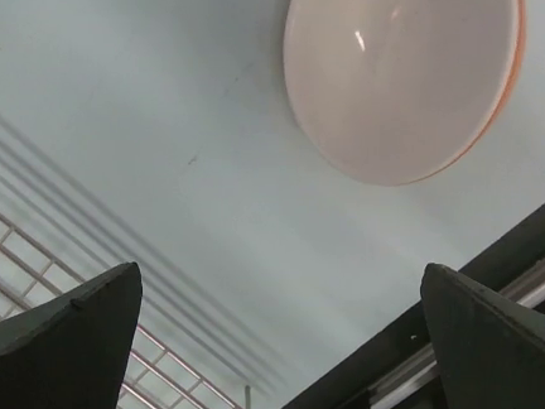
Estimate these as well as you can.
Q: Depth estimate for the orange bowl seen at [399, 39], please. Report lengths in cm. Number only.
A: 25.9
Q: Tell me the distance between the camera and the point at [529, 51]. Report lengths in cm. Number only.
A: 25.4
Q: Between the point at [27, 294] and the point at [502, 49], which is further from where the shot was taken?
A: point at [27, 294]
